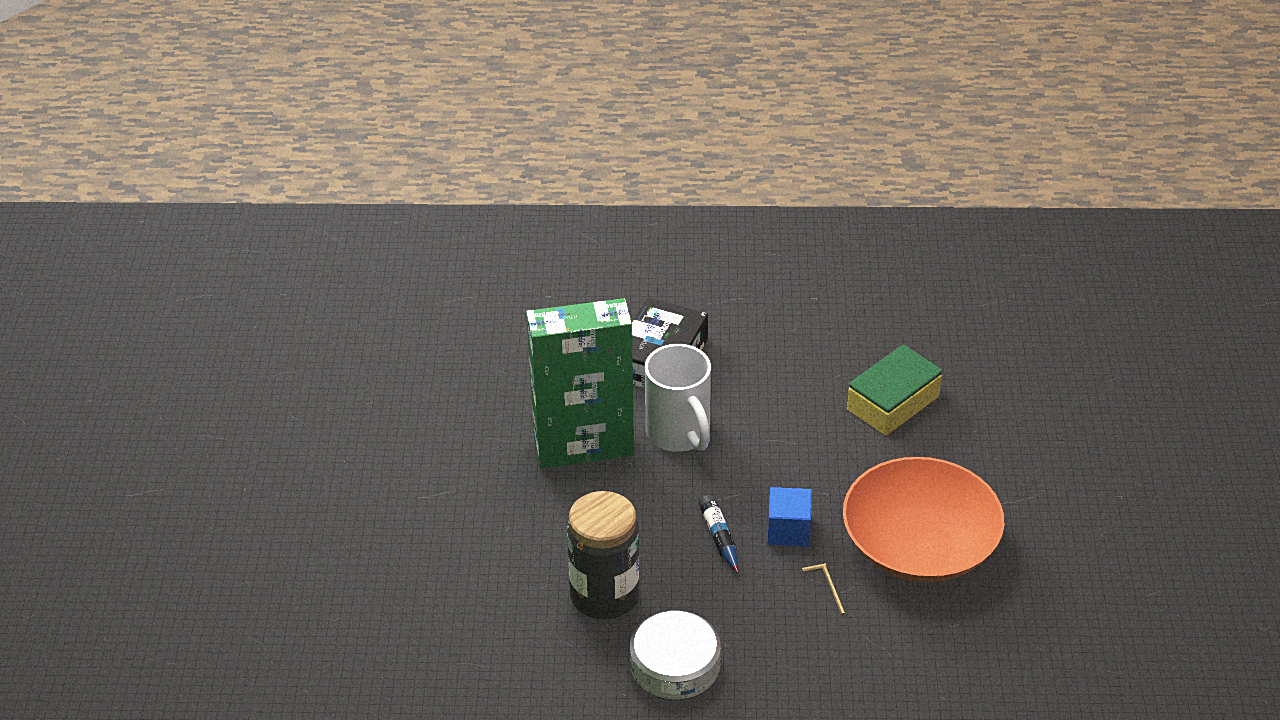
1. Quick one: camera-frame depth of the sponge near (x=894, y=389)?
2.26 metres
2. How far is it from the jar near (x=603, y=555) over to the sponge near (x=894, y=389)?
0.41 metres
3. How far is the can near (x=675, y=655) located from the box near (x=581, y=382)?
0.31 metres
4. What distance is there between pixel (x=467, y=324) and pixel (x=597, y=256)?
0.18 metres
